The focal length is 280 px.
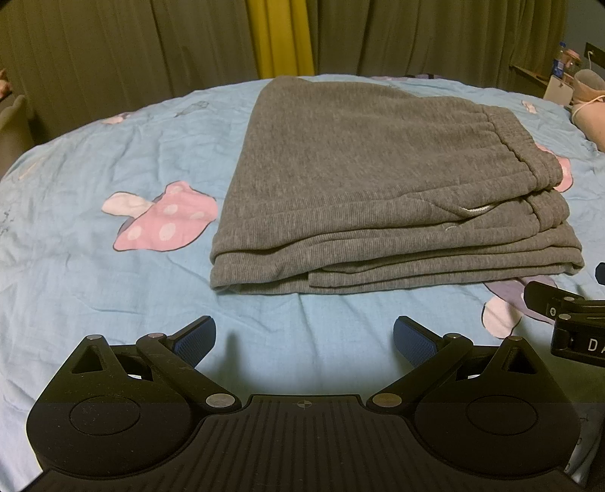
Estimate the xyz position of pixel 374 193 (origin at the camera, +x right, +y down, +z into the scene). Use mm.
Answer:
(47, -41, 191)

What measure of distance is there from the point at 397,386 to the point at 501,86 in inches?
64.26

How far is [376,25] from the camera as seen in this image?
0.90 meters

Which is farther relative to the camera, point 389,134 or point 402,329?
point 389,134

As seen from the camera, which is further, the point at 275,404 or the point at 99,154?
the point at 99,154

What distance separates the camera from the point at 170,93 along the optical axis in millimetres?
1023

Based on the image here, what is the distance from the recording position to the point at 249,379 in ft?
0.53

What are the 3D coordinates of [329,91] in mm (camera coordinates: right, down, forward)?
(26, -184, 286)

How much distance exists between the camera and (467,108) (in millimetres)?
255

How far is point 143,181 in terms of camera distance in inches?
11.42

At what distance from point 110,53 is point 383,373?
1475mm

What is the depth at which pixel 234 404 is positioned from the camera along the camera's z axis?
0.06 m

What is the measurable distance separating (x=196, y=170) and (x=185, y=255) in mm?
121

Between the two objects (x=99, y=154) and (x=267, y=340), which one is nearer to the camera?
(x=267, y=340)

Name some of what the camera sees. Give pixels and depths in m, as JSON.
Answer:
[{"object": "blue bedsheet", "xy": [113, 159], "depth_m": 0.336}]

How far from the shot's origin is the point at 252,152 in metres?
0.25

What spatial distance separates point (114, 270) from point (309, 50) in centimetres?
109.7

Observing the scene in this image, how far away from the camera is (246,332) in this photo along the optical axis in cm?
18.2
